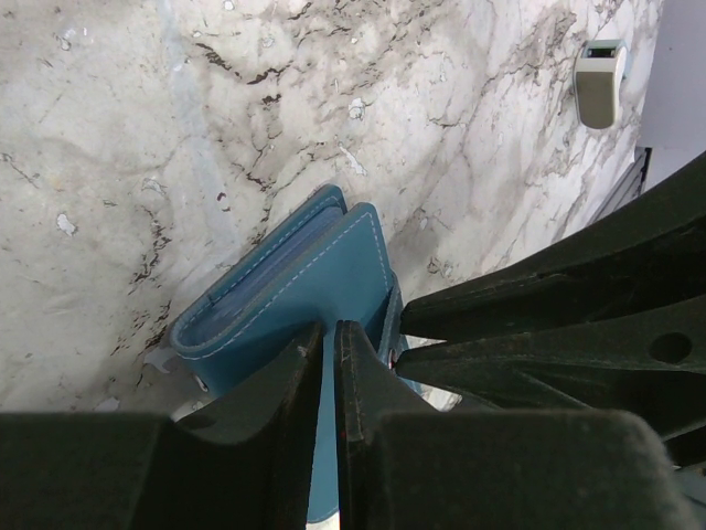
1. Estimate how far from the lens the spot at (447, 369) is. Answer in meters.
0.157
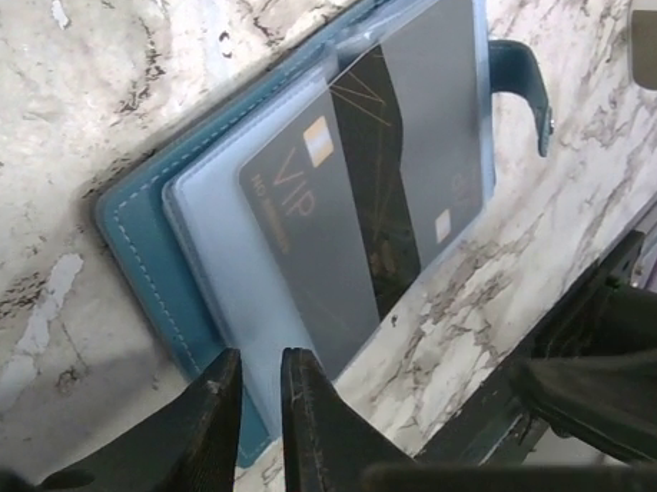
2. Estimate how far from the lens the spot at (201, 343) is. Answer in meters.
0.153
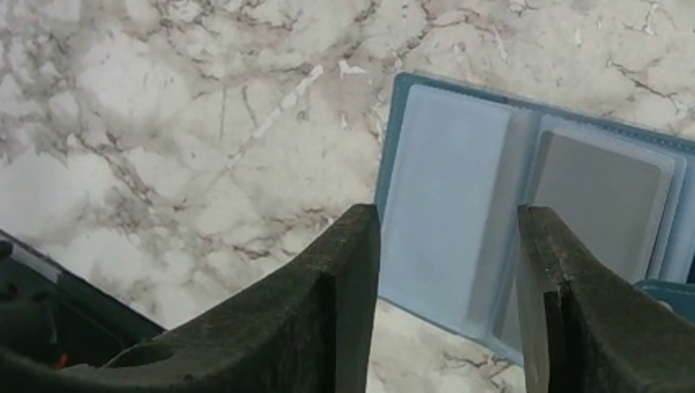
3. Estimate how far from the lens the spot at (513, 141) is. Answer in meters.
0.272
